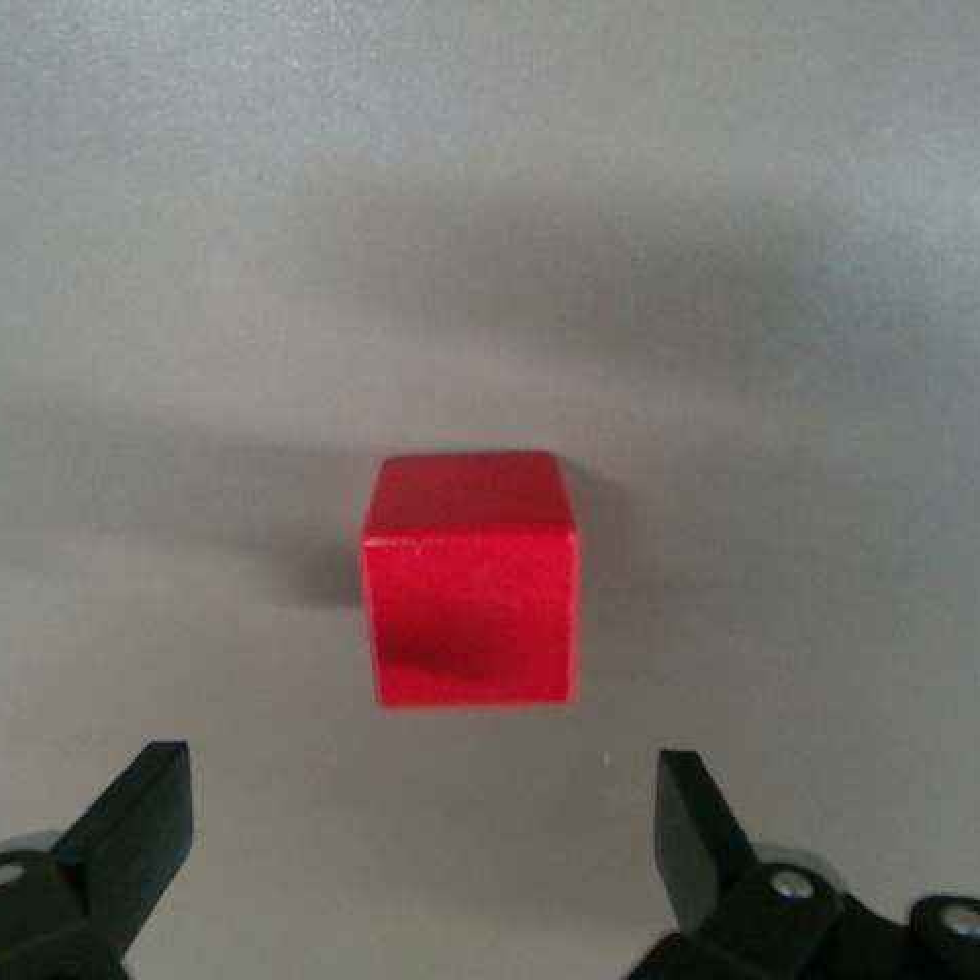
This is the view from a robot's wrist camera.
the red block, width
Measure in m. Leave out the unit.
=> 0.050
